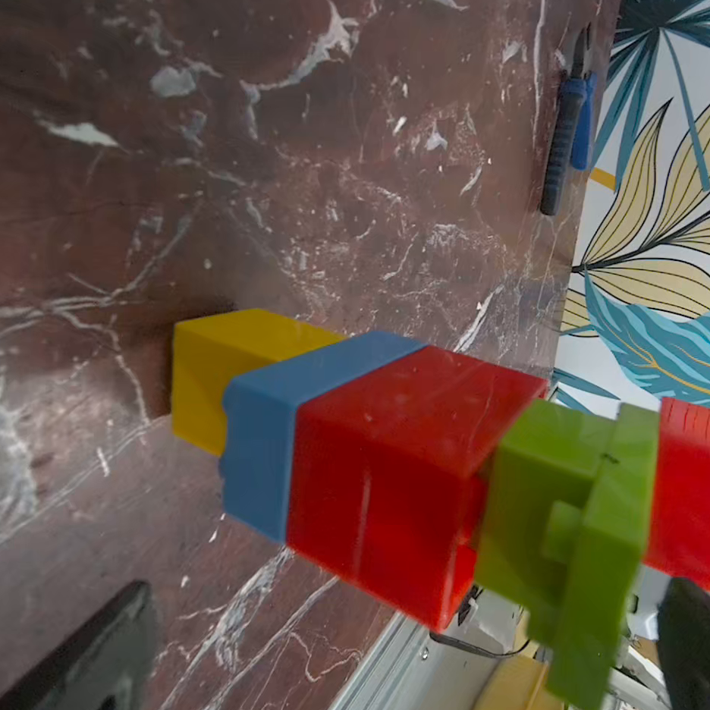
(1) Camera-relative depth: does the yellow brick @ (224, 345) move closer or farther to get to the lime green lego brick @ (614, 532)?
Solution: closer
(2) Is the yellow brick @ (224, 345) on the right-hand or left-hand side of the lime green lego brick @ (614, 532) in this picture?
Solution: left
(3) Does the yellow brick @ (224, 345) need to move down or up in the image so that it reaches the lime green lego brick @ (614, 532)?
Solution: down
